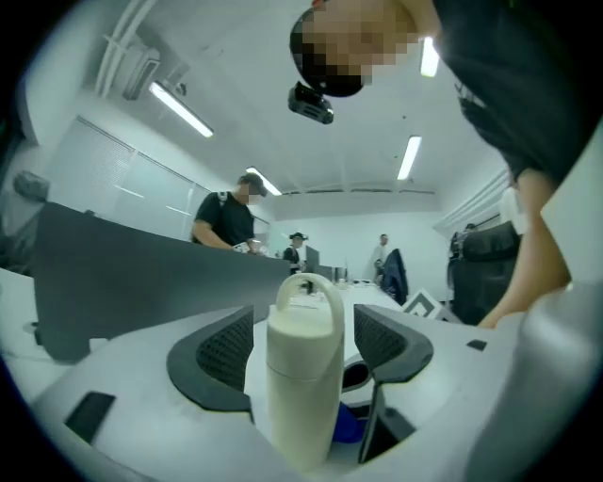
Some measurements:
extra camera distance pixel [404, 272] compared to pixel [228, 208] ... 0.6 feet.
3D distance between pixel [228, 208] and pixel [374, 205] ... 12.3 feet.
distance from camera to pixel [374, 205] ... 11.9 feet.
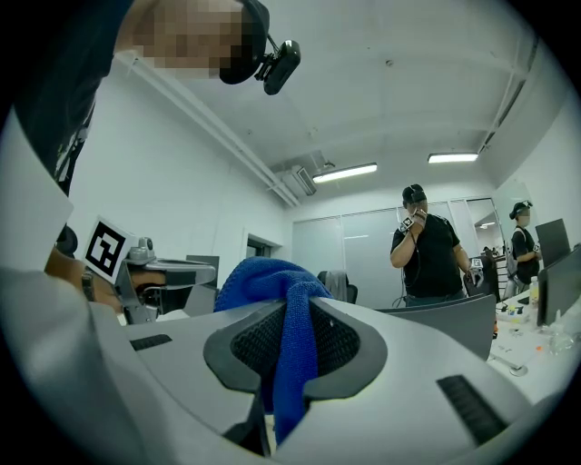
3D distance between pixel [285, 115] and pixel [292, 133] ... 1.2 feet.
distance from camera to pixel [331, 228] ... 9.2 feet.
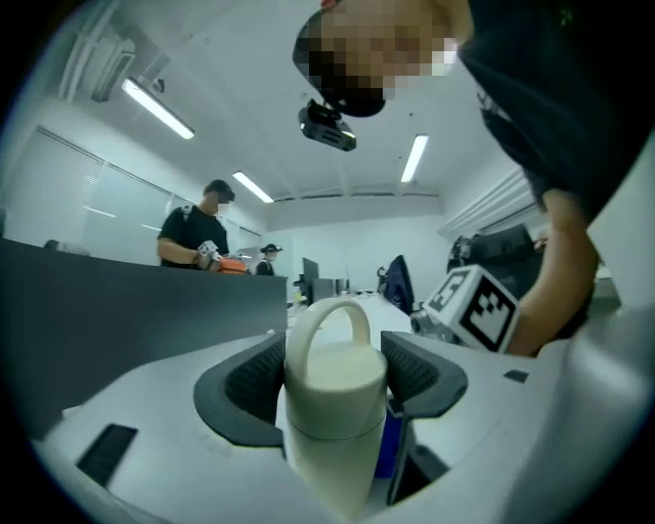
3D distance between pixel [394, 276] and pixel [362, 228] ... 9.0 feet.
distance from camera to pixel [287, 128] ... 6.7 feet.
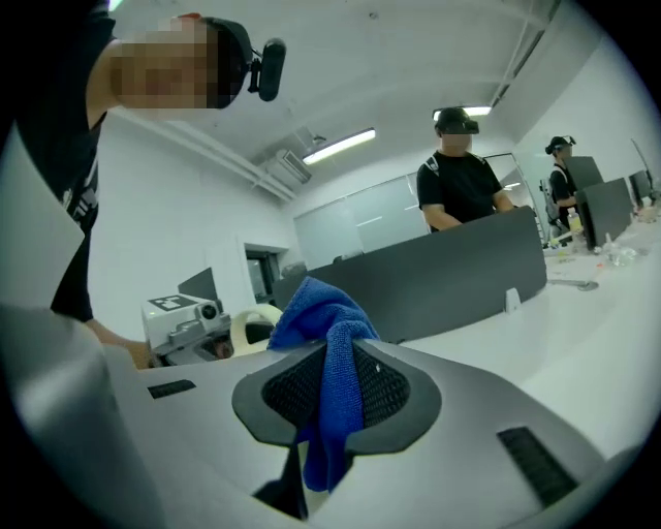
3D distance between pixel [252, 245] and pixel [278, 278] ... 3.1 feet.
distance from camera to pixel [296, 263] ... 5.2 feet.
